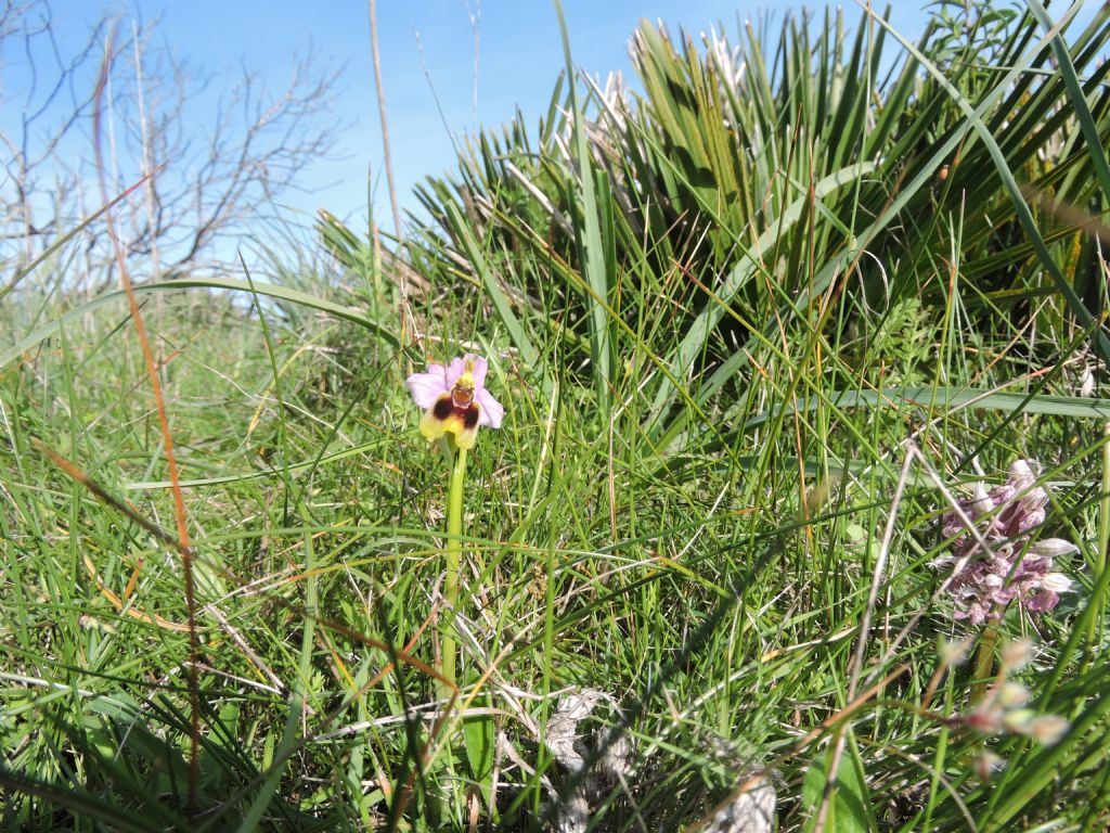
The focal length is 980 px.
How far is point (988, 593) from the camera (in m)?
0.229
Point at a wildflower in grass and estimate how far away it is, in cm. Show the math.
Location: (459, 433)
Edges: (446, 693), (455, 360)
Apparent size = sqrt((455 - 446)^2 + (693 - 360)^2) = 333 px
Real size: about 8.4 cm
Depth = focal length * real size / apparent size = 980 * 8.4 / 333 = 24.7 cm
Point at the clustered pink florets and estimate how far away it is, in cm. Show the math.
Location: (1004, 550)
Edges: (995, 617), (1015, 462)
Apparent size = sqrt((1015 - 995)^2 + (617 - 462)^2) = 156 px
Real size: about 3.8 cm
Depth = focal length * real size / apparent size = 980 * 3.8 / 156 = 23.9 cm
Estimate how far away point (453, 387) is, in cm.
24.9
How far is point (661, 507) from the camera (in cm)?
31.2
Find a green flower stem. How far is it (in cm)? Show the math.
Location: (454, 560)
Edges: (448, 678), (459, 449)
Apparent size = sqrt((459 - 448)^2 + (678 - 449)^2) = 229 px
Real size: about 5.7 cm
Depth = focal length * real size / apparent size = 980 * 5.7 / 229 = 24.4 cm
